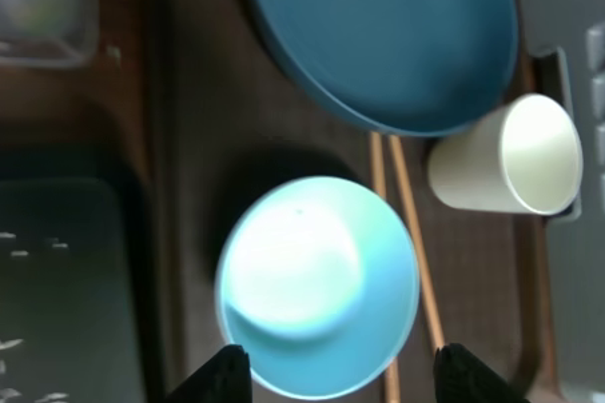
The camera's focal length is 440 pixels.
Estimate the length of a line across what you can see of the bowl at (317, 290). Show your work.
Real size ≈ 12.0 cm
Edges: (317, 176), (317, 399)
Apparent size = 399 - 176 = 223 px
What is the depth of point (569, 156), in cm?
28.7
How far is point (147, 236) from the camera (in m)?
0.234
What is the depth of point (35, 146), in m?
0.215
